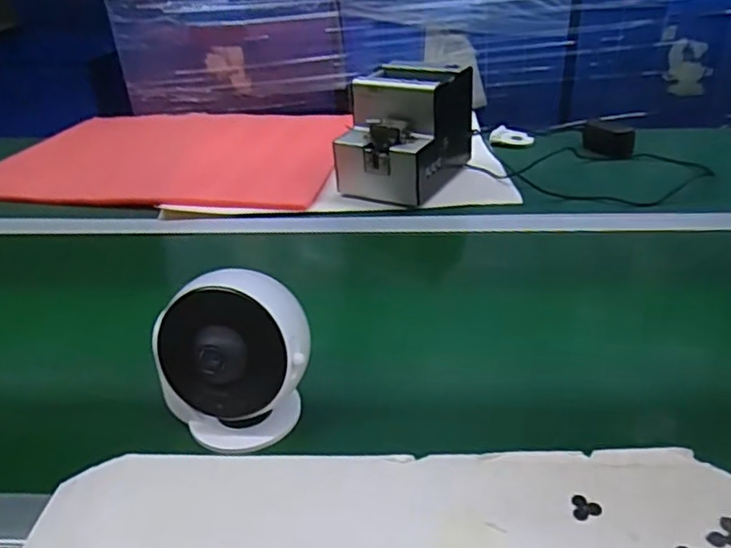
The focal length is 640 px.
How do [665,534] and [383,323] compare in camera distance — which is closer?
[665,534]

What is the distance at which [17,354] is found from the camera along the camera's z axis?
3.154 ft

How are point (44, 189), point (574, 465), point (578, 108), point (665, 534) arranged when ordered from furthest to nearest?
point (578, 108) > point (44, 189) > point (574, 465) > point (665, 534)

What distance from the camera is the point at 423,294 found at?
122.6cm

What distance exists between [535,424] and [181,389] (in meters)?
0.932

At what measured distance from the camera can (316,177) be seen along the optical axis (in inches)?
36.99

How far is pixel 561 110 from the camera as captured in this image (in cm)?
120.1

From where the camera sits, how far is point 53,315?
98.9 centimetres

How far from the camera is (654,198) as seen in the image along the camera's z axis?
879mm

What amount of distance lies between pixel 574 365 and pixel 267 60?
0.842m

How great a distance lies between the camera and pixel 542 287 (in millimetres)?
1237

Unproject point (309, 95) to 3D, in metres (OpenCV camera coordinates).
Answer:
(-0.104, -0.335, 1.196)

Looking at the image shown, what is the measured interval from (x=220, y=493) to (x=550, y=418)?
96.1cm

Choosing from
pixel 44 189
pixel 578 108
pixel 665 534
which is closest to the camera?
pixel 665 534

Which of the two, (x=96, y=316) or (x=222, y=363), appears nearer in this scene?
(x=222, y=363)

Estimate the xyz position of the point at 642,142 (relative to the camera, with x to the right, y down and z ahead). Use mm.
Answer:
(422, -200, 954)

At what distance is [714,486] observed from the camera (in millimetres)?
416

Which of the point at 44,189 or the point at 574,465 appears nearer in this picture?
the point at 574,465

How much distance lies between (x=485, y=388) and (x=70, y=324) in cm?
74.1

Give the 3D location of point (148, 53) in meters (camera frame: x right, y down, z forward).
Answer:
(-0.397, -0.404, 1.179)

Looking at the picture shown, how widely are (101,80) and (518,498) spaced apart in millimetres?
1909

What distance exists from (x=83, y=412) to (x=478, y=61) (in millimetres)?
901

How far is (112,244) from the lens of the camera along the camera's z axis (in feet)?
3.328
